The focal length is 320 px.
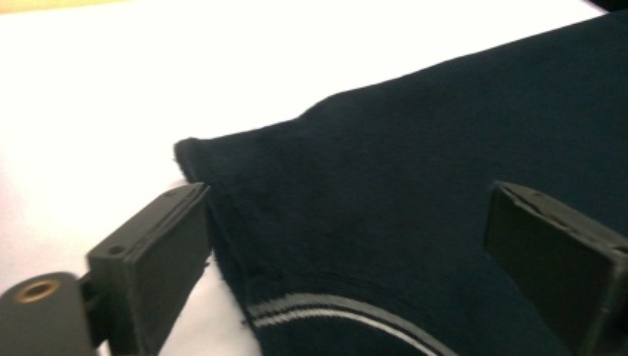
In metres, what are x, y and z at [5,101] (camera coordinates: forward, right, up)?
(0.171, -0.166, 0.041)

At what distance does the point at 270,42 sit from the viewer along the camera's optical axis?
241 millimetres

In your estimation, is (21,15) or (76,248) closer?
(76,248)

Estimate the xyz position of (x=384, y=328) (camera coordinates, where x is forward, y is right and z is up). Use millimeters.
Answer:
(116, 25, -54)

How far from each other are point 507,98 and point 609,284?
0.21 metres

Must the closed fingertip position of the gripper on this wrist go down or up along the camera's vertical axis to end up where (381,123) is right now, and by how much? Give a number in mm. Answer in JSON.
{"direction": "up", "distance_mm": 40}

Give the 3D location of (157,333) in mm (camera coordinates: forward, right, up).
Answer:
(68, -34, -33)

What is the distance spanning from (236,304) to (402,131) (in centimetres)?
13.4

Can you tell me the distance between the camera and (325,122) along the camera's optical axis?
0.606 ft

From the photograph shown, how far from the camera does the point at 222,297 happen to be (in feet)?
0.41

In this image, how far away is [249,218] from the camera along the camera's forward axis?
13.9 cm

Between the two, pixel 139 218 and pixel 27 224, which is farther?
pixel 27 224

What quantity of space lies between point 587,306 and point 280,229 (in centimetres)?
10.2

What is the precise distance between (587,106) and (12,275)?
36.3cm

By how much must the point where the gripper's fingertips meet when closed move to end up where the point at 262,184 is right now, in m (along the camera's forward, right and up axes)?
(0.039, -0.034, 0.004)

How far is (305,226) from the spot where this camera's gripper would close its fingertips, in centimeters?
3.7

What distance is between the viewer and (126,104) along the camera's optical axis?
183mm

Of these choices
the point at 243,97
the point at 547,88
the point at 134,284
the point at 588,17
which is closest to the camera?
the point at 134,284

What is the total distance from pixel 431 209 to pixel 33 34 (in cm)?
26.7

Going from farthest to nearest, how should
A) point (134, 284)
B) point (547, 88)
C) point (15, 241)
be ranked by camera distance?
1. point (547, 88)
2. point (15, 241)
3. point (134, 284)

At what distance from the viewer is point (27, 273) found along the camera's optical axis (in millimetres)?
125

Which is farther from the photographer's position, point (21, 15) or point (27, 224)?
point (21, 15)

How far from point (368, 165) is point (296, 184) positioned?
0.138 feet

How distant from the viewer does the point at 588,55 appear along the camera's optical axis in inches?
11.27

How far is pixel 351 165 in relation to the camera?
6.77 inches

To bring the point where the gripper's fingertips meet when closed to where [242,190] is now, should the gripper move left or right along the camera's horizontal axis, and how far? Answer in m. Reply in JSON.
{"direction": "left", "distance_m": 0.043}

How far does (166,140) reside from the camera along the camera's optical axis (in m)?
0.17
